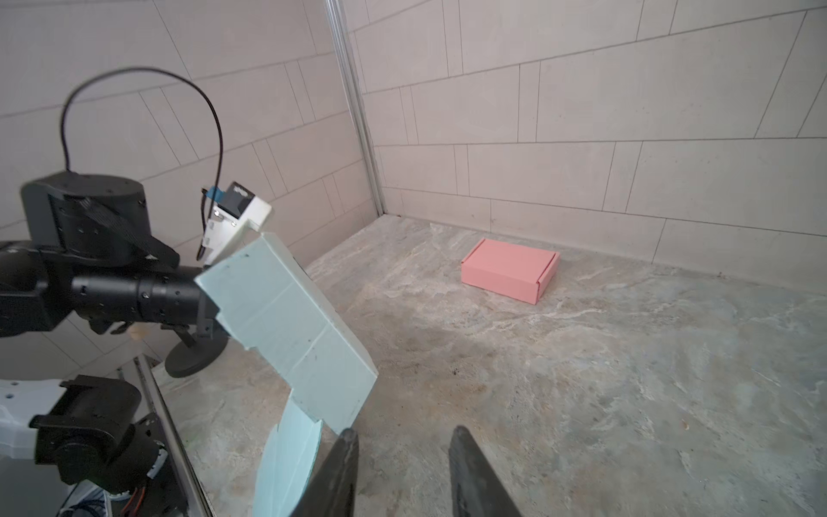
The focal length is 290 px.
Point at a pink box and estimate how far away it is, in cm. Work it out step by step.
Location: (512, 270)
Edge pixels: (467, 254), (550, 279)
Size in the image = sqrt((550 - 467)**2 + (279 - 254)**2) = 87 px
Actual size ~ 15.9 cm
Distance from the camera = focal length * actual size / size in the image = 290 * 15.9 / 87 = 53.0 cm
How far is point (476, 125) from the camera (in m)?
0.66
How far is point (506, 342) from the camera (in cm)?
46.4
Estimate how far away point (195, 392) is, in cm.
51.6
